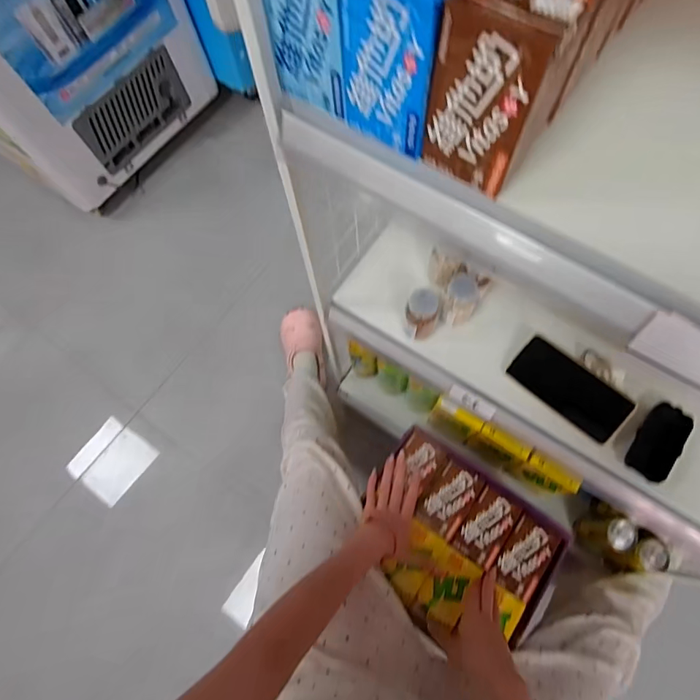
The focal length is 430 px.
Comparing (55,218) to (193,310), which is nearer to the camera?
(55,218)

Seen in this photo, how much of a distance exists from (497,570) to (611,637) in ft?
0.74

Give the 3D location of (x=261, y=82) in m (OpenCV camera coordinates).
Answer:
(-0.066, -0.201, 0.337)

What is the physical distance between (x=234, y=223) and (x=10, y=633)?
1374 millimetres

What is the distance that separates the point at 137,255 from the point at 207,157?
1.344ft

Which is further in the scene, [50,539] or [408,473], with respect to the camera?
[50,539]

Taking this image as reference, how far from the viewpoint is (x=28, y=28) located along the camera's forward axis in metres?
0.98

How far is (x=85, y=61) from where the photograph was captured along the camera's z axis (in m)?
1.10

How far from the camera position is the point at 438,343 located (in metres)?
0.65

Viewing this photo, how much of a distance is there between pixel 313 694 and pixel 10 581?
1.07 meters

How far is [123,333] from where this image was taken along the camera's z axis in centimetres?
161.3

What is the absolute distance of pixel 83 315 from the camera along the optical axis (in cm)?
150.0

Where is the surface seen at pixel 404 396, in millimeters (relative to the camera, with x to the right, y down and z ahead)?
(131, 111, 1022)

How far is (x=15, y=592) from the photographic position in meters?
1.12

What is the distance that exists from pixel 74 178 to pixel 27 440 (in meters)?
0.98

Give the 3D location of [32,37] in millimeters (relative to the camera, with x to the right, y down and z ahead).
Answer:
(-683, -673, 997)

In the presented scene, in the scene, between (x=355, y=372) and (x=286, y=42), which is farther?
(x=355, y=372)

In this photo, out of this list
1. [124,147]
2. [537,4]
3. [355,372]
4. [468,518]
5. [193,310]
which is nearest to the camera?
[537,4]

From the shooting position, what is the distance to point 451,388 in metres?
0.64

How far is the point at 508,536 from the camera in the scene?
0.64m

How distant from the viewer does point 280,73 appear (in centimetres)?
33.9

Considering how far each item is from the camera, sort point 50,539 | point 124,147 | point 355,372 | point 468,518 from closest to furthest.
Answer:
point 468,518, point 355,372, point 50,539, point 124,147

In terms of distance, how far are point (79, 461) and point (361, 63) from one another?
6.818 feet
